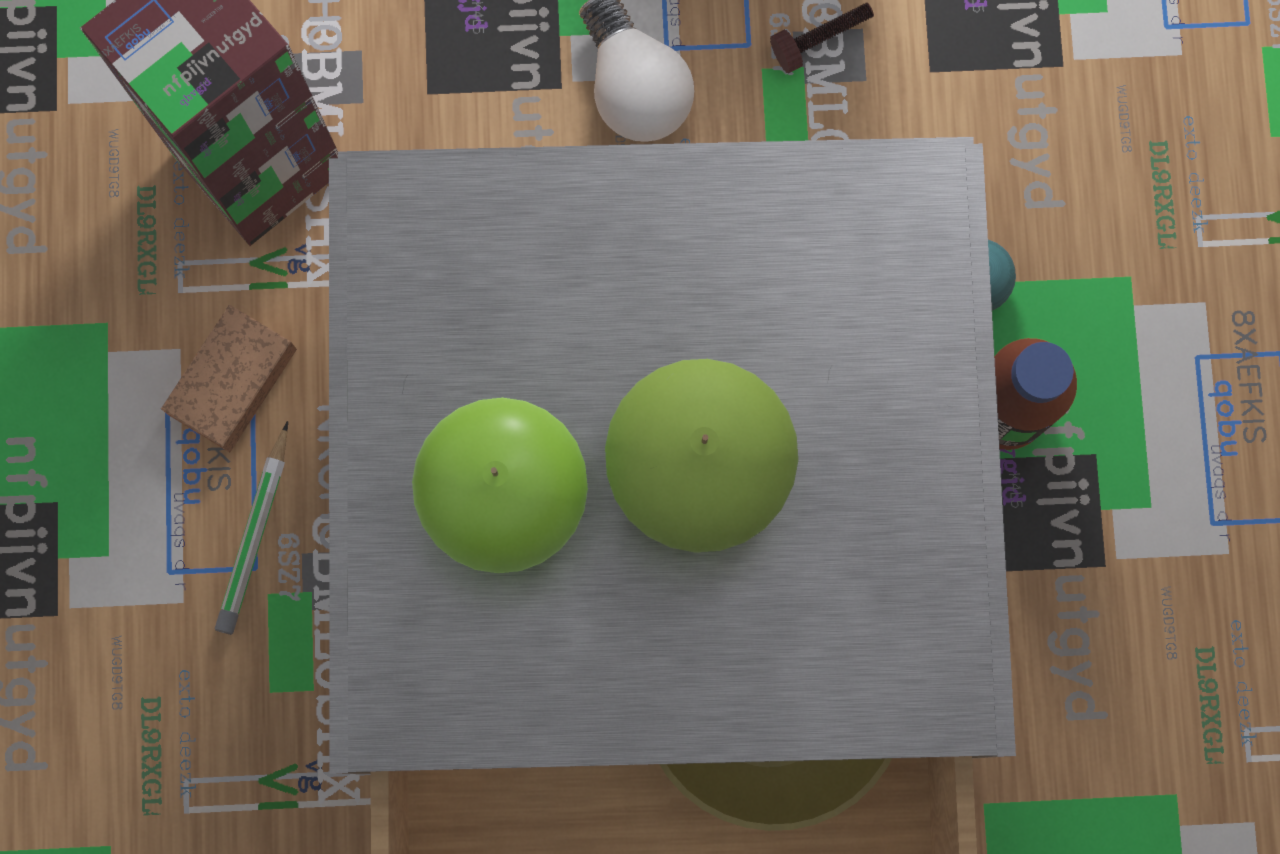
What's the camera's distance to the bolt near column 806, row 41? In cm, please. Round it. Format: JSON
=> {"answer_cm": 122}
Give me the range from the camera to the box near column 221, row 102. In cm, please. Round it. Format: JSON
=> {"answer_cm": 102}
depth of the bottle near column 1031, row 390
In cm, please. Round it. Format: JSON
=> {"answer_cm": 109}
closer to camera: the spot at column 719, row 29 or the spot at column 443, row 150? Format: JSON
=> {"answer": "spot at column 443, row 150"}
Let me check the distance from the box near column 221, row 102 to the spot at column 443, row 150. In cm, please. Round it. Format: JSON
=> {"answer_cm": 13}
